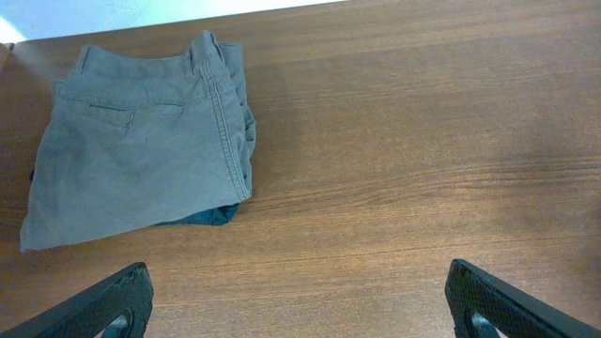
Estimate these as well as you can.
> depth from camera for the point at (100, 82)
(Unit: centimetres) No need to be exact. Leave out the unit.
40
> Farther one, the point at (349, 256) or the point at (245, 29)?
point at (245, 29)
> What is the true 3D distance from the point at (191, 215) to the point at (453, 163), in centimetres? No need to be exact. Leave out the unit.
35
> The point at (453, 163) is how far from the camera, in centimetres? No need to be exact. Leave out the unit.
42
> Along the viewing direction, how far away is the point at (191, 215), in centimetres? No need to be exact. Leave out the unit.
37
